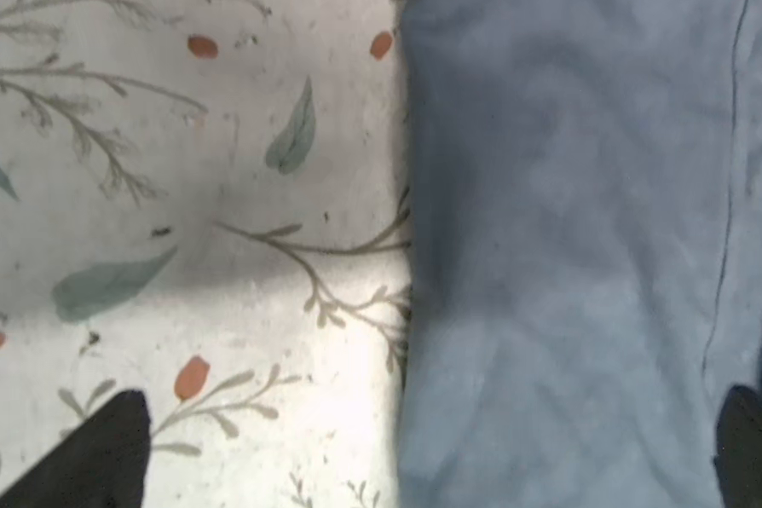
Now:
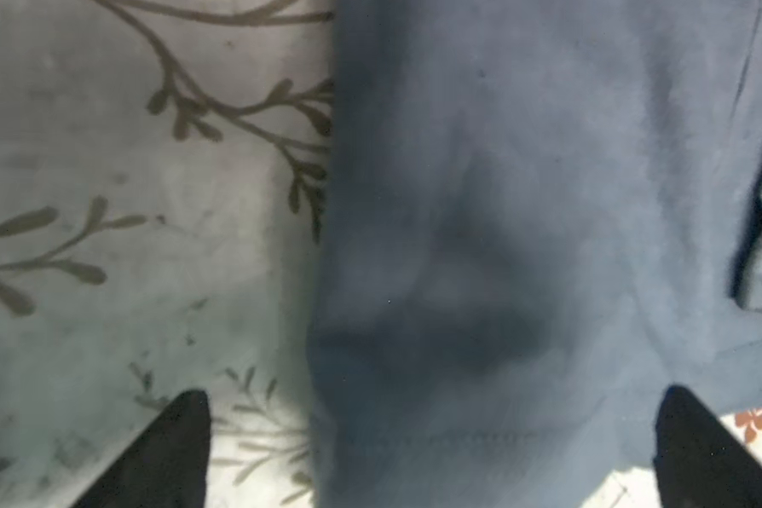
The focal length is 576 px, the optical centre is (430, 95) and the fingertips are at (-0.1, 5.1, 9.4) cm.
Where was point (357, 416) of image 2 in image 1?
out of view
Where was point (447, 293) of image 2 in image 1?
[489, 435]
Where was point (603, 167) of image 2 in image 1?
[604, 342]
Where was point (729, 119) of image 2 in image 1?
[715, 300]
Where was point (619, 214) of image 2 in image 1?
[622, 378]
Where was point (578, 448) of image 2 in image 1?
out of view
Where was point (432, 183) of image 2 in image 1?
[474, 359]
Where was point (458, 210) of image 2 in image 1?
[493, 378]
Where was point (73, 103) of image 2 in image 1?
[264, 308]
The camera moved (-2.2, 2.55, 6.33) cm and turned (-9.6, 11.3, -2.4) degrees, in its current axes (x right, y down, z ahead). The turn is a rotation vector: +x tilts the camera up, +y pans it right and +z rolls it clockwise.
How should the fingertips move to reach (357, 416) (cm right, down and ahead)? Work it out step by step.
In image 1: out of view, so can't triangulate
Depth ≈ 10.4 cm
Right of the camera ≈ -1.3 cm
Down from the camera ≈ 5.4 cm
Offset = (right, down, depth) − fingertips = (-1.3, 5.4, 10.4) − (-0.1, 5.1, 9.4) = (-1.2, 0.3, 1.0) cm
Between the fingers? maybe
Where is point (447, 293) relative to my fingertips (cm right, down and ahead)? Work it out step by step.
In image 1: (489, 435)
Lens distortion: small
Corrected for the turn = (489, 435) rotated by (9.6, -11.3, 2.4) degrees = (363, 315)
Shift in x = 363 − 447 = -84 px
Pixels from centre = 363 − 430 = -67 px
Depth = (focal length × move right − pixels from centre × move ahead) ÷ shift = (576 × (-2.2) − (-67) × 6.33) ÷ (-84) = (-1267.2 − (-424.11)) ÷ (-84) = -843.09 ÷ (-84) = 10.0 cm
Right of the camera ≈ 0.3 cm
Down from the camera ≈ 3.3 cm
Offset = (right, down, depth) − fingertips = (0.3, 3.3, 10.0) − (-0.1, 5.1, 9.4) = (0.4, -1.8, 0.6) cm
Between the fingers? maybe
